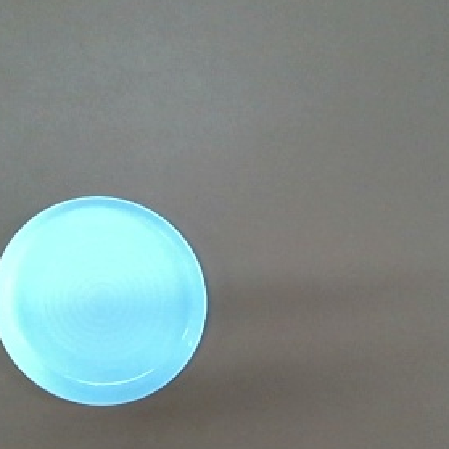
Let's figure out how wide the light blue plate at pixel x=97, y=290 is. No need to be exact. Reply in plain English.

About 18 cm across.

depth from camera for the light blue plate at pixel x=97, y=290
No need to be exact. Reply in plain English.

Looks like 55 cm.

